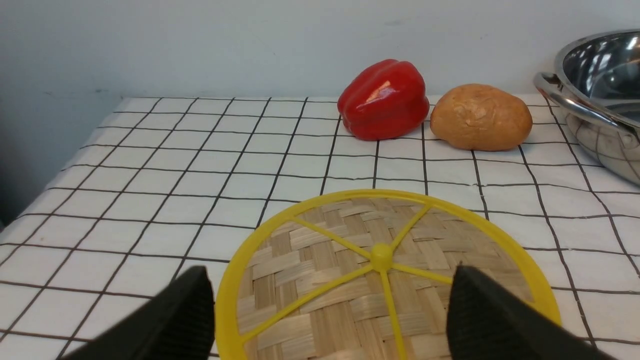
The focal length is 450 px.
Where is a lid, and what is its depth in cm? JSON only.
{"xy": [350, 235], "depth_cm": 32.0}
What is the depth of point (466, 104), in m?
0.419
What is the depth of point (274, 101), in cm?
55.5
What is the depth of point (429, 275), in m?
0.284
